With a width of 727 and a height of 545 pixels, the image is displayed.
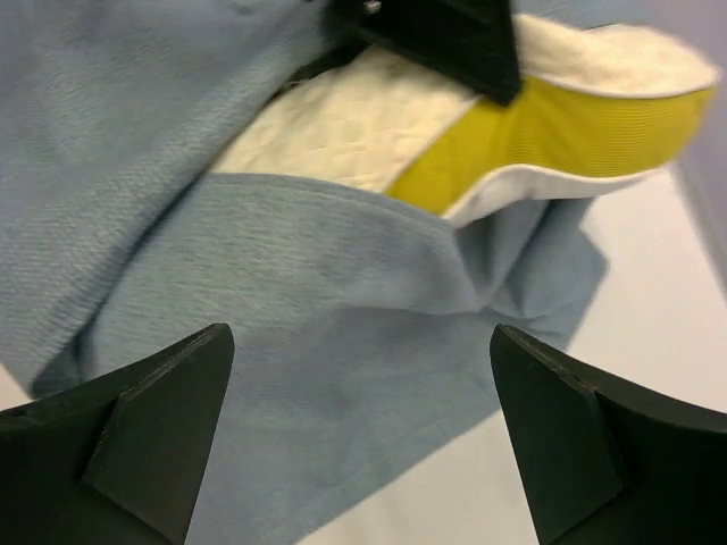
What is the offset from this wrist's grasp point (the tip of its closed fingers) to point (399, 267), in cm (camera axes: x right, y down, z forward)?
(1.8, -2.2, 5.8)

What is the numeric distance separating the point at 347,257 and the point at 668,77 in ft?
0.529

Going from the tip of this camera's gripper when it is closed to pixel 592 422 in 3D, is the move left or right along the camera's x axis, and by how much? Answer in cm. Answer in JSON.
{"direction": "right", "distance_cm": 4.3}

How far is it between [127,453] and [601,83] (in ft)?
0.694

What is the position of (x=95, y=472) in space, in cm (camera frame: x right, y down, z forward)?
(-4.4, 3.4, 7.4)

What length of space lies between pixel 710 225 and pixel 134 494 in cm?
62.0

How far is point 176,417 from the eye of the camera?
0.347 ft

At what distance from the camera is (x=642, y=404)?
7.8cm

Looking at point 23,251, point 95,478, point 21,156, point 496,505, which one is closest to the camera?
point 95,478

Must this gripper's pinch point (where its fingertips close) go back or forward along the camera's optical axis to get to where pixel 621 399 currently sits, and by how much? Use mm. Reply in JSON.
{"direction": "back", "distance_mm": 67}

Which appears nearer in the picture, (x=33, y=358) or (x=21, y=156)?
(x=33, y=358)

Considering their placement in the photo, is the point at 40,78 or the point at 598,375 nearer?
the point at 598,375

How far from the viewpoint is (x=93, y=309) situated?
0.182 m

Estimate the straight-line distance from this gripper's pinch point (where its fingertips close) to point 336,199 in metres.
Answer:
0.061

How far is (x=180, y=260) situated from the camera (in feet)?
0.607

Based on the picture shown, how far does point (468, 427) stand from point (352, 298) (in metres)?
0.221

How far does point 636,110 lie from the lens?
19.2cm

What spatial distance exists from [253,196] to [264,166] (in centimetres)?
1.4

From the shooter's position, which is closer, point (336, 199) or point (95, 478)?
point (95, 478)

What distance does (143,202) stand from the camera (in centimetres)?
17.8

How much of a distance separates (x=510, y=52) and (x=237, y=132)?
0.377 ft

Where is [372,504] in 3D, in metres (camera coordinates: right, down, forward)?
(0.010, 0.184, 0.349)

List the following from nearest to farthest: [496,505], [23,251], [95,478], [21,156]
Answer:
[95,478] → [23,251] → [21,156] → [496,505]

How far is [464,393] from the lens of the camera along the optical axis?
371mm

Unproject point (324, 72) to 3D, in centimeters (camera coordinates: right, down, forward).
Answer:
(-1.5, -8.7, 19.4)

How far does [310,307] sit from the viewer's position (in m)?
0.195

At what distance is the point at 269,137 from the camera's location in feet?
0.616
